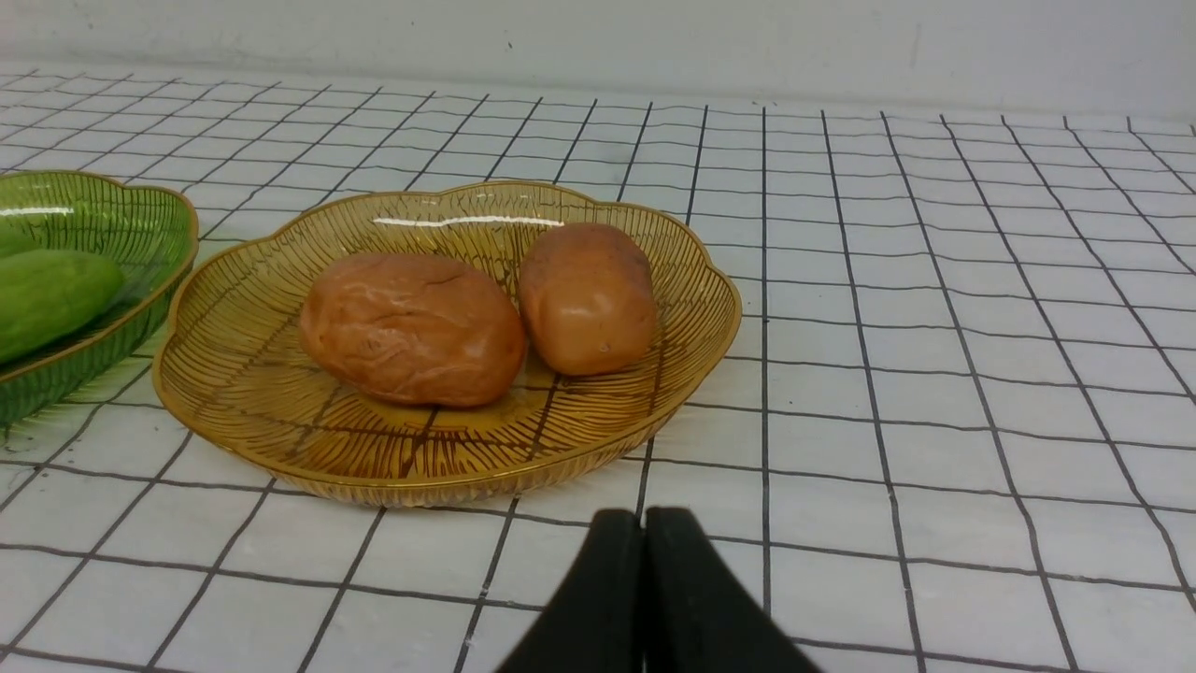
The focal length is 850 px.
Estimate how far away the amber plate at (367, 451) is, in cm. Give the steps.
True size ~ 24.1 cm
Edges: (154, 374), (740, 315)
Apparent size = sqrt((740 - 154)**2 + (374 - 315)**2) = 589 px
Depth = focal length * true size / apparent size = 850 * 24.1 / 589 = 34.8 cm
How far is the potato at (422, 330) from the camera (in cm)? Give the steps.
True size ~ 9.2 cm
Edges: (299, 323), (526, 336)
Apparent size = sqrt((526 - 299)**2 + (336 - 323)**2) = 227 px
Depth = focal length * true size / apparent size = 850 * 9.2 / 227 = 34.4 cm
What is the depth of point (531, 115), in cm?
69.0
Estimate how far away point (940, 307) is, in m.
0.45
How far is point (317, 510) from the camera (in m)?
0.32
